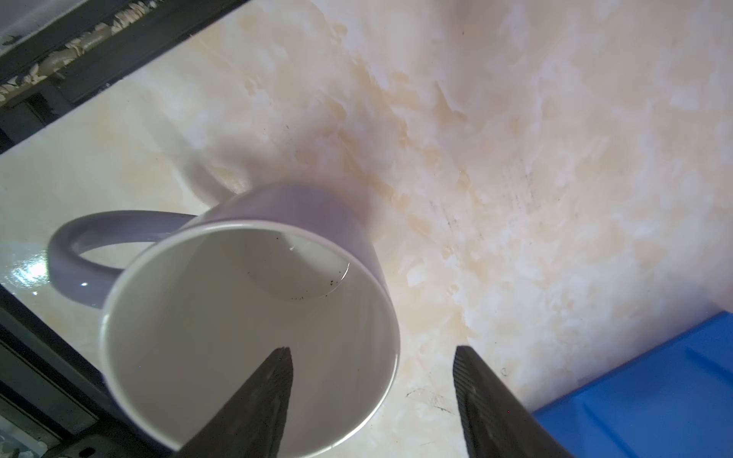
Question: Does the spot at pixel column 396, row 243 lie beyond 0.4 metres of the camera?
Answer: No.

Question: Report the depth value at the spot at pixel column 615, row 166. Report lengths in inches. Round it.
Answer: 7 inches.

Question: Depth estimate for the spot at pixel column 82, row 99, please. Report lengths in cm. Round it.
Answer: 13 centimetres.

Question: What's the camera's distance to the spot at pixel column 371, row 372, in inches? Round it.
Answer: 4 inches.

